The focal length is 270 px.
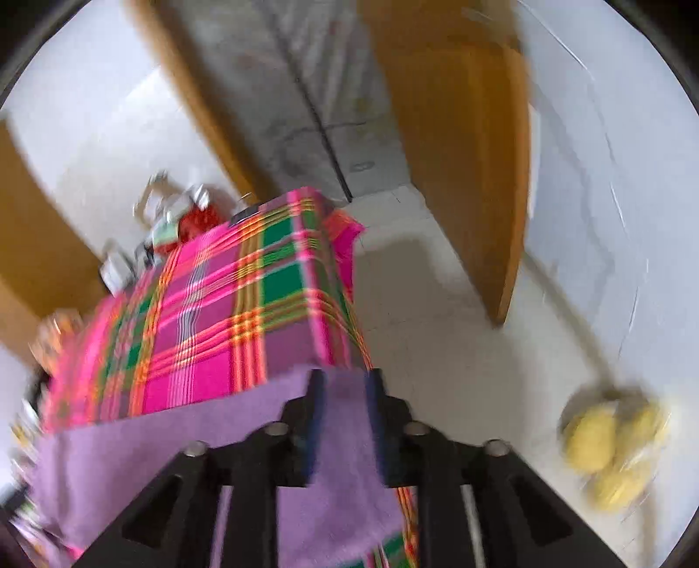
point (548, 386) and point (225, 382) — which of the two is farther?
point (548, 386)

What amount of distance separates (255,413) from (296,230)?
0.159 metres

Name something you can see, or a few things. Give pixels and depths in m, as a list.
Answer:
- purple cloth (153,437): 0.145 m
- plaid tablecloth (210,315): 0.203 m

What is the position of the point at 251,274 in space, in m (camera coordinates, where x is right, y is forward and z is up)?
(-0.079, 0.214, 0.026)

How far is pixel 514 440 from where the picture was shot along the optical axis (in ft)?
1.951

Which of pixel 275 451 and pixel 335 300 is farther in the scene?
pixel 335 300

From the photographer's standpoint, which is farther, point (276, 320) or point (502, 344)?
point (502, 344)

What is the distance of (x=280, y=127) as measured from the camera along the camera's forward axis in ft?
3.862

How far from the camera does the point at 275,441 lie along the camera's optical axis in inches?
2.74

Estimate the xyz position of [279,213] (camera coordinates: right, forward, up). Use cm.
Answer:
(-7.0, 26.3, 9.7)

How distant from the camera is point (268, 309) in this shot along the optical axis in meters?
0.183

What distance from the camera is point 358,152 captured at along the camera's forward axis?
131.3cm

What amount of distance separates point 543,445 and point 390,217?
1.211 meters

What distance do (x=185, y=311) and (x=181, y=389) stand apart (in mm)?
84

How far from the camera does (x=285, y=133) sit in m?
1.211

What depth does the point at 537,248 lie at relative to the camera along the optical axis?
808 mm

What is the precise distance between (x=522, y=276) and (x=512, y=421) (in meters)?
0.539

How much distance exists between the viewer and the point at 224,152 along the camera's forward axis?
2.963 feet
